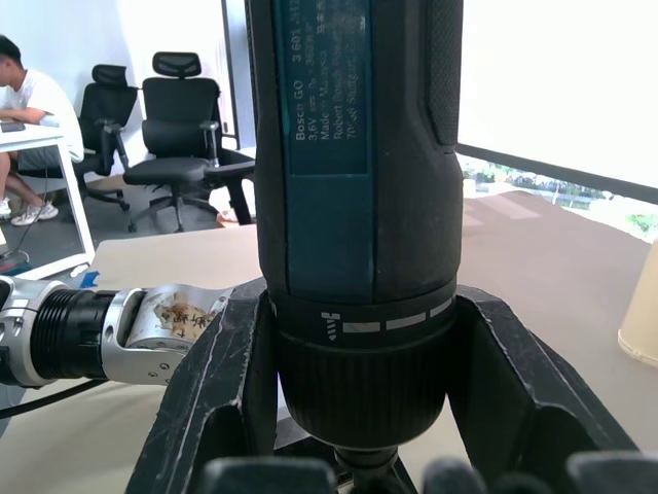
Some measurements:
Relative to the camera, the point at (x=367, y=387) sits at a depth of 2.9 in.
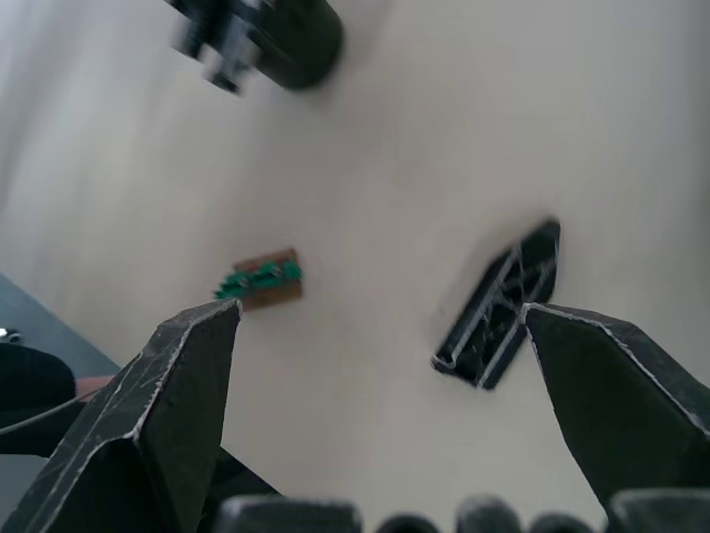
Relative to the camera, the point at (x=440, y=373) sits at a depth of 7.5 in.
